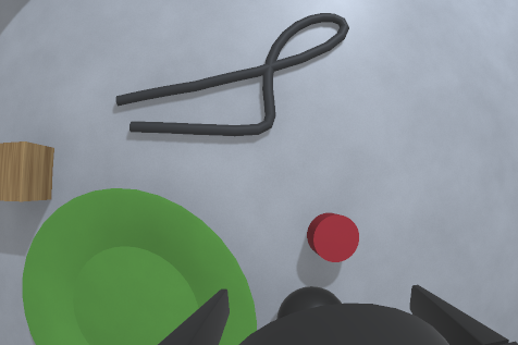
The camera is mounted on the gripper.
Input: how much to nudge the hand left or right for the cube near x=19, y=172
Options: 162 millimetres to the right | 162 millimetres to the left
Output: 162 millimetres to the left
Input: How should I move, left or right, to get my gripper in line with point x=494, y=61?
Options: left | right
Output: right
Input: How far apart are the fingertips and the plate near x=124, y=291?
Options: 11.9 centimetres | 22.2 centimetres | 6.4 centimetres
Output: 11.9 centimetres
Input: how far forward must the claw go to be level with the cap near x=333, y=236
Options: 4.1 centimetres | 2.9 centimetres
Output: 4.1 centimetres
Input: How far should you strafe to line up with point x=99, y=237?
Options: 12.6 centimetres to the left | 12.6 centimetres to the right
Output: 12.6 centimetres to the left
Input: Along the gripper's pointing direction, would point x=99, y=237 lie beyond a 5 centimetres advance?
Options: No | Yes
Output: No
